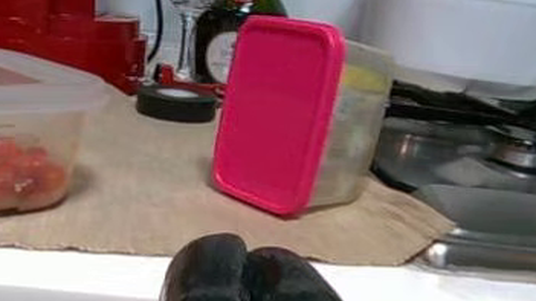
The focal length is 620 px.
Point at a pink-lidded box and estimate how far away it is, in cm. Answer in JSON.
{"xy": [306, 98], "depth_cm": 29.4}
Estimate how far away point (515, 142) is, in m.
0.432
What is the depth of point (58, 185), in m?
0.282
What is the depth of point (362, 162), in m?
0.340
